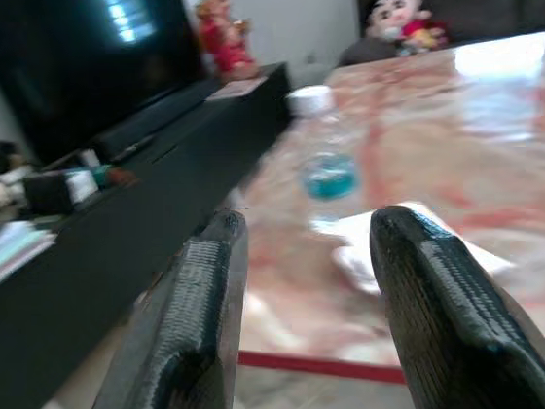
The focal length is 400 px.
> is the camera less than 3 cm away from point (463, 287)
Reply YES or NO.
NO
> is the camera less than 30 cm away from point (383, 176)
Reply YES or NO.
NO
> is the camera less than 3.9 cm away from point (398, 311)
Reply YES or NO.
NO
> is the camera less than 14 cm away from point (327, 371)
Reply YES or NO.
NO
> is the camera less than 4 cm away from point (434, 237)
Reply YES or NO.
NO
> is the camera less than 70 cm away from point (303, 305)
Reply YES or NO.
YES
